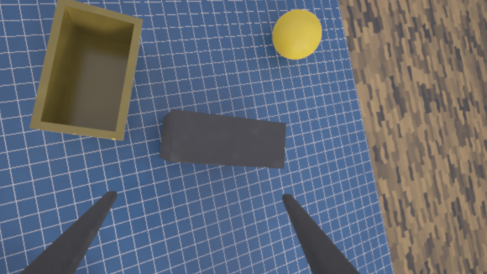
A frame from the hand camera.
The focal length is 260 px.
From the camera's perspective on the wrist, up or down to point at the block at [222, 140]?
up
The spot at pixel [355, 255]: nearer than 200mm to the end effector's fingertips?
no
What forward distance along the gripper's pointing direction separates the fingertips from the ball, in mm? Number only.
147
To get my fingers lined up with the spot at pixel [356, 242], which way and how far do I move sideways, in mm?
right: 200
